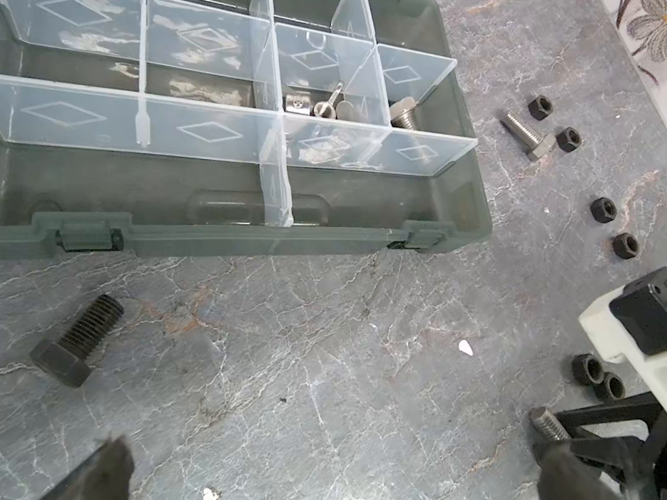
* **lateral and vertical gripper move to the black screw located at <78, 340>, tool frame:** Left by 12 cm, then down by 5 cm
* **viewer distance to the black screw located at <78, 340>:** 20 cm
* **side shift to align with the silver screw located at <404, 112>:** Right by 6 cm
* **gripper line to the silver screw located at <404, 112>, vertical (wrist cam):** Up by 2 cm
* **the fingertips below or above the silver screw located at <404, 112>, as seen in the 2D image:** Below
